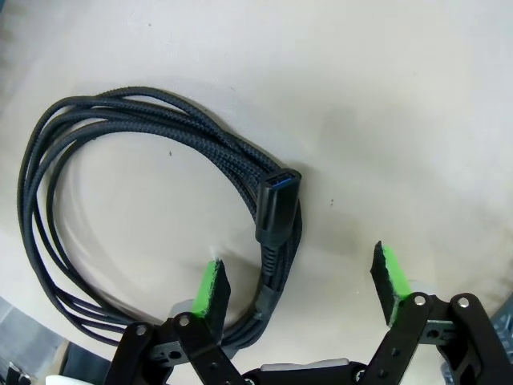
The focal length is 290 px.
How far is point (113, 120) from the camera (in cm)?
12.0
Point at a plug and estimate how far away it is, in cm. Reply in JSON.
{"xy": [277, 209], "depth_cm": 11.9}
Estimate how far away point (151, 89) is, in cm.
11.9
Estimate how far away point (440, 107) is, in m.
0.120
